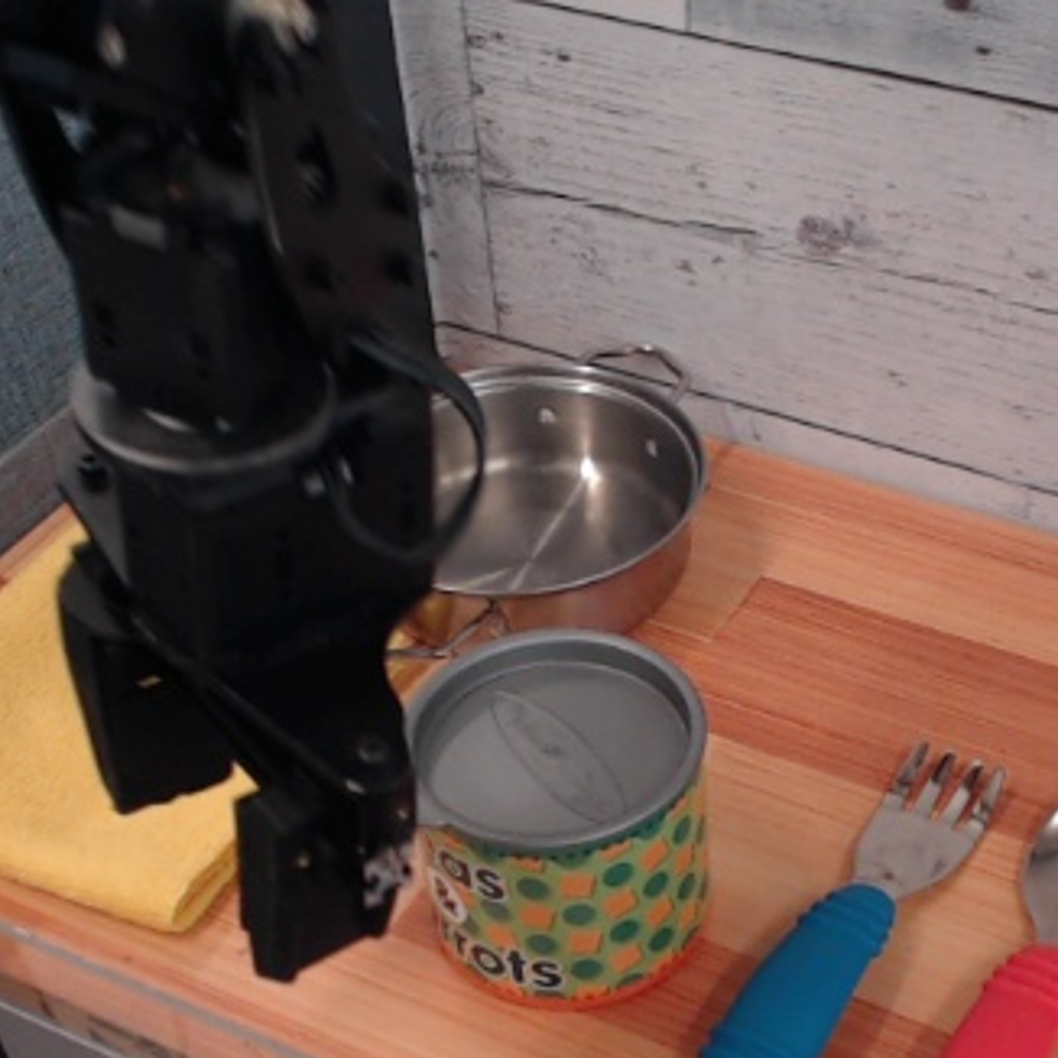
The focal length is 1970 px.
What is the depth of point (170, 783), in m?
0.398
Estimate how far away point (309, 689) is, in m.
0.329
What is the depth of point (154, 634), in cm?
33.5
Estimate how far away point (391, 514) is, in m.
0.337
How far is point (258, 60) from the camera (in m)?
0.258
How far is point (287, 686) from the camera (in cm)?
32.9
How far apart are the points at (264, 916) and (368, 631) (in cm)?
5.4
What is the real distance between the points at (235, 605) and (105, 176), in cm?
7.1
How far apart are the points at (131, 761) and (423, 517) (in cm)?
8.9
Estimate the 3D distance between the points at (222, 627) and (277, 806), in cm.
3.1
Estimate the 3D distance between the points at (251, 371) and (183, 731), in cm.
11.4
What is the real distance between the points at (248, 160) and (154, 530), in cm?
6.3
